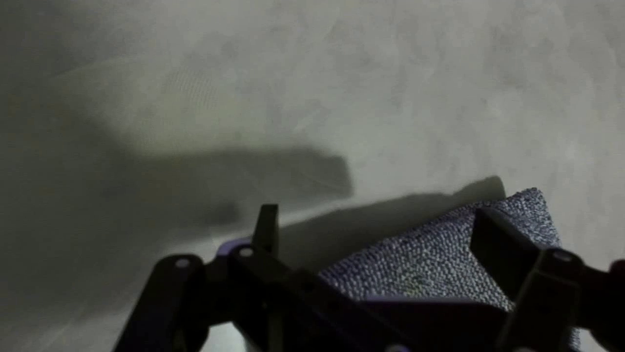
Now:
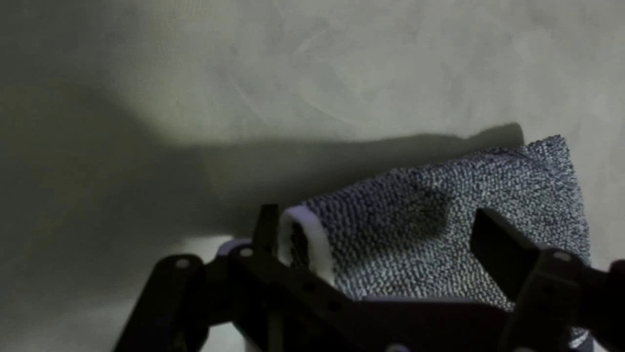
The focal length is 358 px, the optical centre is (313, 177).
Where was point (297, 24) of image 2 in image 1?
[293, 107]
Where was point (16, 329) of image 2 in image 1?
out of view
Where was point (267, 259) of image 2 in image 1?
on the gripper
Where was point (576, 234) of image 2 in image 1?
hidden
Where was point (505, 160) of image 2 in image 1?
hidden
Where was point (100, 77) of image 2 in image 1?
[119, 171]
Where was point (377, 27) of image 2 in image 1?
[365, 103]
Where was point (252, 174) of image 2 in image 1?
hidden
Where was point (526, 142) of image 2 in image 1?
[507, 194]
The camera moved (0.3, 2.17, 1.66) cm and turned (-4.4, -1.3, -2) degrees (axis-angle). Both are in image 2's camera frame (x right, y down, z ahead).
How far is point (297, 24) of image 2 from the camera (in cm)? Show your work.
Same point in image 1: (293, 107)
Lens distortion: small
Without the rotation = (293, 107) rotated by (4.4, 1.3, 2) degrees = (304, 78)
Parallax in y = 78 - 24 = 54 px
Pixels from centre = 78 - 177 = -99 px
Depth = (focal length × move down - pixels from centre × move ahead) / parallax = (358 × 2.17 - (-99) × 1.66) / 54 = (776.86 - (-164.34)) / 54 = 941.2 / 54 = 17.4 cm
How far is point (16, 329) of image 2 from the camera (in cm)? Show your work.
Same point in image 1: out of view, so can't triangulate
Depth by eye ≈ 13.5 cm
